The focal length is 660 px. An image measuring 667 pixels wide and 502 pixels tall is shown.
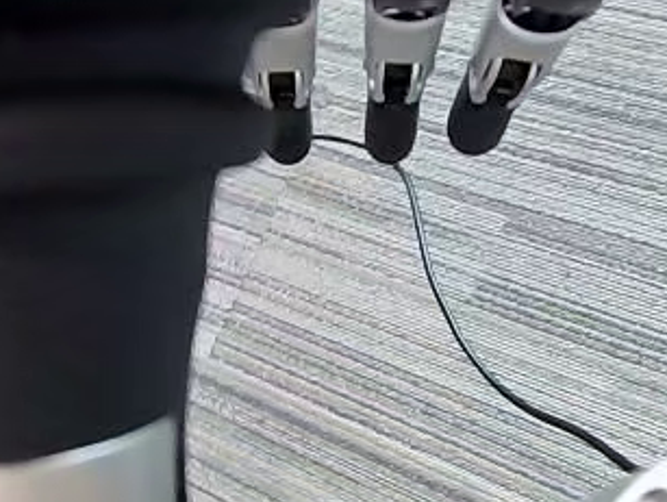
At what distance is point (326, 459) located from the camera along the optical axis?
62.0 cm

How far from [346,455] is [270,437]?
0.262ft

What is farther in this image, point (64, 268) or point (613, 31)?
point (613, 31)

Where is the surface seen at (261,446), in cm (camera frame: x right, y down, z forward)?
(-7.2, 19.7, 64.1)

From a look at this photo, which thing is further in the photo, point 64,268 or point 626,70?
point 626,70

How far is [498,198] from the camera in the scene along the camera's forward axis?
2.145 feet

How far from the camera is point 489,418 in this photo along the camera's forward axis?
0.595 m

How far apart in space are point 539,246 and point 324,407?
10.05 inches

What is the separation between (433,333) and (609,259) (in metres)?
0.169

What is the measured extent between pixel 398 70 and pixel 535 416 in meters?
0.465

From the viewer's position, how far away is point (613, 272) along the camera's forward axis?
1.992ft

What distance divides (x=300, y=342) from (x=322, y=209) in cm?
14.3

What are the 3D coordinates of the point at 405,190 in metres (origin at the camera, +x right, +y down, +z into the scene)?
(0.072, -0.061, 0.682)

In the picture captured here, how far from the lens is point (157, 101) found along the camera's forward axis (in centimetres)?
4.8

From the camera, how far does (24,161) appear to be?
0.139 ft

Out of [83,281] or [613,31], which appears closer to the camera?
[83,281]

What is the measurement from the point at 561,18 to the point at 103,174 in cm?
12.8

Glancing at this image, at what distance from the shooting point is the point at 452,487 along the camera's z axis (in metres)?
0.584

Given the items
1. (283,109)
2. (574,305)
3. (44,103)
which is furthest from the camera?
(574,305)

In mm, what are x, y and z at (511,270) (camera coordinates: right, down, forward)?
(167, 19, 630)

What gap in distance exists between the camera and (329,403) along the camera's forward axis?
2.087 feet

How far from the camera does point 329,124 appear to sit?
72.3cm

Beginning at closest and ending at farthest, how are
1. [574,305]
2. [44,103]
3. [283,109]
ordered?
[44,103]
[283,109]
[574,305]
